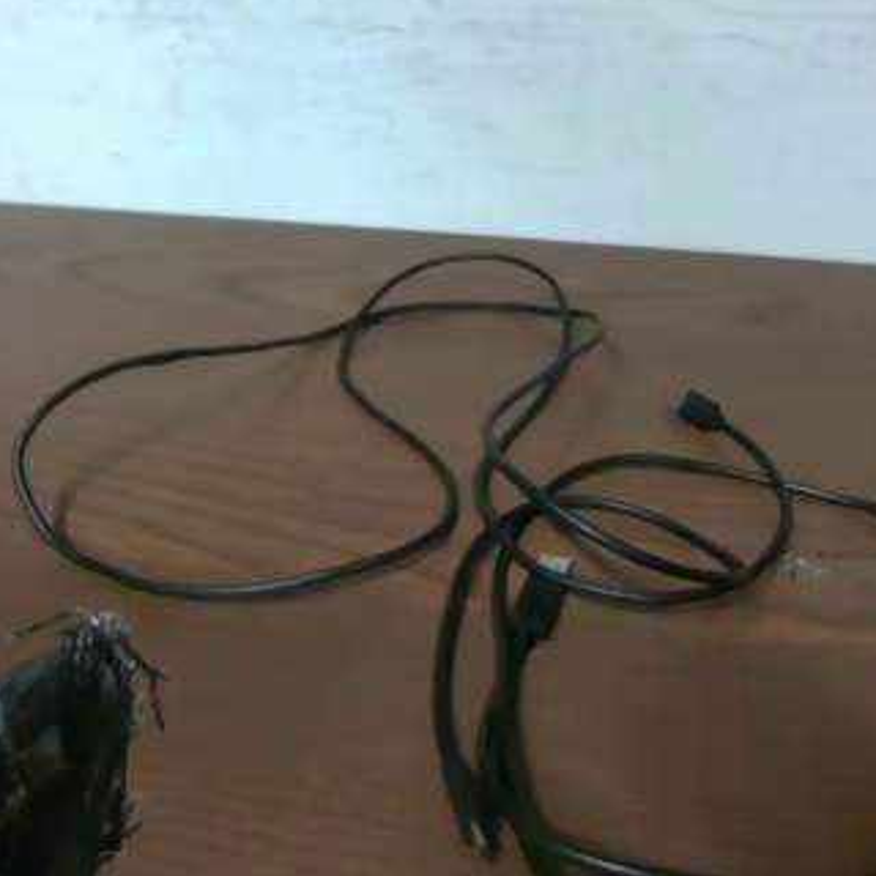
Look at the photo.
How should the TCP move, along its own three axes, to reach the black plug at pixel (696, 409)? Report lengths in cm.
6.8 cm right, then 11.8 cm down, then 31.3 cm forward.

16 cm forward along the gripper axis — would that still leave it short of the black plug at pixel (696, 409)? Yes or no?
Yes.

